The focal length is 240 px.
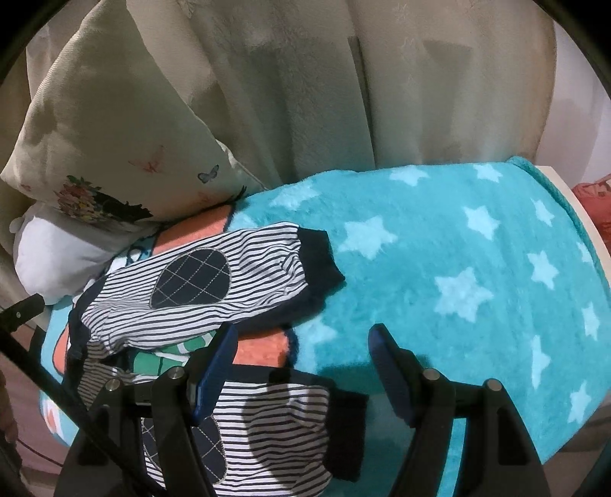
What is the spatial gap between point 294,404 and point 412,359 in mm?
105

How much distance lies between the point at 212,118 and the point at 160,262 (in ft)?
0.635

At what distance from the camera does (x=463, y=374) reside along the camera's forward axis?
5.66 inches

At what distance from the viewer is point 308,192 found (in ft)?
0.928

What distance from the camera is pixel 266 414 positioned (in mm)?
147

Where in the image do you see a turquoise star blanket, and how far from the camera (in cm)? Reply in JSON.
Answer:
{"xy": [458, 267], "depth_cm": 19.7}

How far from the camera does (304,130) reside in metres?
0.265

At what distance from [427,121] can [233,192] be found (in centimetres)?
27.9

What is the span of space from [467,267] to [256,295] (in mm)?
212

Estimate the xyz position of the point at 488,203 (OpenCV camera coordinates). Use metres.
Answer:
(0.239, -0.078, 0.228)

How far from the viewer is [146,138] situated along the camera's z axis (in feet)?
0.532

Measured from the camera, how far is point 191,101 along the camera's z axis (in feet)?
0.688

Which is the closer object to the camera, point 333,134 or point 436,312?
point 436,312

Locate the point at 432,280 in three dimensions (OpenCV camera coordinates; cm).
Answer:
(12.1, 1.6, 19.8)

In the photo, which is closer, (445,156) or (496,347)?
(496,347)

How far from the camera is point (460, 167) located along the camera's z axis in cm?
26.9

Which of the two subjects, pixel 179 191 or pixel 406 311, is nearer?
pixel 406 311

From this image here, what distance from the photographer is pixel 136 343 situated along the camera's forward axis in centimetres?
20.1
